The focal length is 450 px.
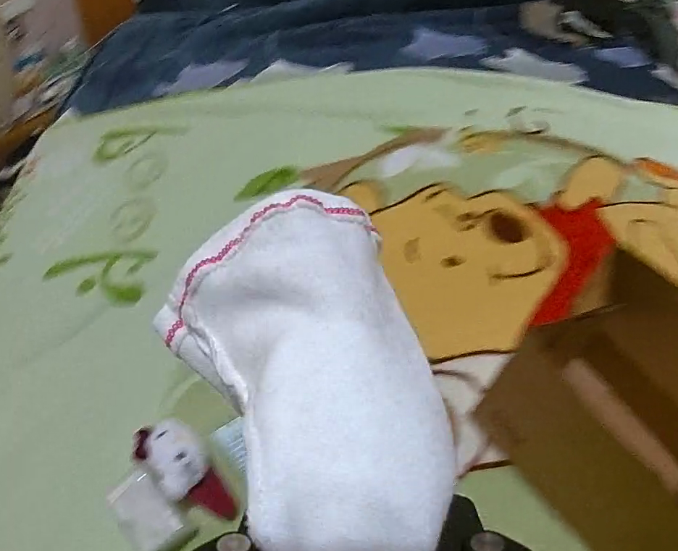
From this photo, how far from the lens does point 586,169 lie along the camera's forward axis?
62.8 cm

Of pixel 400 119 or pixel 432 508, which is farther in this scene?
pixel 400 119

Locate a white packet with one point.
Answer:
(148,509)

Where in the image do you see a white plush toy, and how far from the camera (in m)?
(177, 458), 0.352 m

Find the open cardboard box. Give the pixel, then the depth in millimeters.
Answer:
[626, 411], 380 millimeters

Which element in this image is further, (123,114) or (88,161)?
(123,114)

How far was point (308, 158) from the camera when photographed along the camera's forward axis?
0.66m

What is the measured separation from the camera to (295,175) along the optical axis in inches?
25.18

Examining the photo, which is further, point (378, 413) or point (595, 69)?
point (595, 69)

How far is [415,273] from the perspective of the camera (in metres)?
0.51

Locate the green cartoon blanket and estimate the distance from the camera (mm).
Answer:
(47, 368), 466 mm

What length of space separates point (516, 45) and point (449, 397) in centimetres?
99.4

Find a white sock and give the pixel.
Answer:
[326, 397]

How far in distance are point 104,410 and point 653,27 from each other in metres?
1.73

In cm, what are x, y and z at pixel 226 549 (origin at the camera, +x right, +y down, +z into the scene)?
(-2.2, 4.9, 6.9)

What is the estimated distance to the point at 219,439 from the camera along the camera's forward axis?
1.322ft

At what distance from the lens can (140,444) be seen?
1.174ft

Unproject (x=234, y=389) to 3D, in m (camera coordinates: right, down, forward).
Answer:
(-0.023, 0.025, 0.094)

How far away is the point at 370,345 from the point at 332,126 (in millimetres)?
682

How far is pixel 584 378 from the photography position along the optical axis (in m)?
0.41

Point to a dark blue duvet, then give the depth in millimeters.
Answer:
(373, 27), 1007 millimeters

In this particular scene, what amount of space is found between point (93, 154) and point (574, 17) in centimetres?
129.5

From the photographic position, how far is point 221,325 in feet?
0.33
